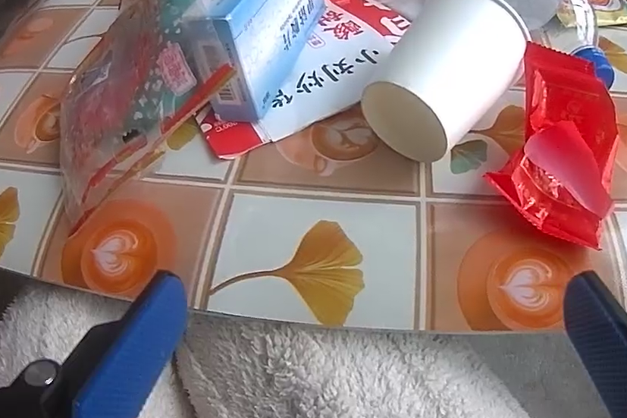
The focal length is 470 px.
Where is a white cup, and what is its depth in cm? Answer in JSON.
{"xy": [445, 72], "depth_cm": 21.5}
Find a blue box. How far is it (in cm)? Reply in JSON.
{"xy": [256, 18], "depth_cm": 23.1}
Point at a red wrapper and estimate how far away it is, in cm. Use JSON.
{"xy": [559, 148], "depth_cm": 21.7}
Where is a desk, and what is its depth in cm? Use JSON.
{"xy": [293, 261], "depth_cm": 20.1}
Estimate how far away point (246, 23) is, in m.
0.223
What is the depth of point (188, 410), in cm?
19.0
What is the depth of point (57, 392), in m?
0.058
